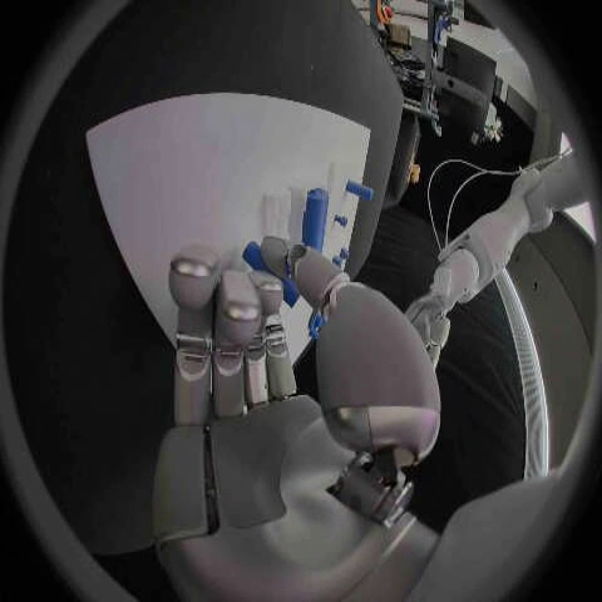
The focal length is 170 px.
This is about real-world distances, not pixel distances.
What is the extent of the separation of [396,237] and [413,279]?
1.939 feet

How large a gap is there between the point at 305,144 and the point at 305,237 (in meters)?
0.08

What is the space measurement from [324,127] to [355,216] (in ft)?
0.82

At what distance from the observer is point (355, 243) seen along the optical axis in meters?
0.48

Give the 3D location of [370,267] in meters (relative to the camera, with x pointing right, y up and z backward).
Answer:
(0.635, 0.220, -1.343)

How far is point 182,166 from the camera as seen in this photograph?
75 mm

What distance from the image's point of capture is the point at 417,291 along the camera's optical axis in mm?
1253

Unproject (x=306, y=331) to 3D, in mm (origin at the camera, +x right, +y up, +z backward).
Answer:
(25, -57, -379)

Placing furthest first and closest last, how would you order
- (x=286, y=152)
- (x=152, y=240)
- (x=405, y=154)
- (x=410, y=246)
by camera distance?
(x=410, y=246), (x=405, y=154), (x=286, y=152), (x=152, y=240)

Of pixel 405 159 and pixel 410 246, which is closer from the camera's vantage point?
pixel 405 159

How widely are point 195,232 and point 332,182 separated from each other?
186 millimetres

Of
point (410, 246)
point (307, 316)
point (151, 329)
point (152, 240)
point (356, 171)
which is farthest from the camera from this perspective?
point (410, 246)

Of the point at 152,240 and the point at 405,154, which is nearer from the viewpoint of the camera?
the point at 152,240

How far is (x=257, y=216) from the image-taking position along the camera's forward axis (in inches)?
5.48

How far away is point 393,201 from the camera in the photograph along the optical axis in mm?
1167

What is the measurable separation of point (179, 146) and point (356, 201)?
0.34 metres

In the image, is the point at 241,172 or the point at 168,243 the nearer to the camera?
the point at 168,243

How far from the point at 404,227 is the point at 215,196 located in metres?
2.50

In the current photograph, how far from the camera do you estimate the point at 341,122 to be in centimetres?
17.3

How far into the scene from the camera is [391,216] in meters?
2.07

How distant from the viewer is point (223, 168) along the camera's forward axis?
9.7cm

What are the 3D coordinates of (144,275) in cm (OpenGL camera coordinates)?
(-9.5, 1.2, -8.0)

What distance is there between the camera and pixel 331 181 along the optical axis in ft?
0.67
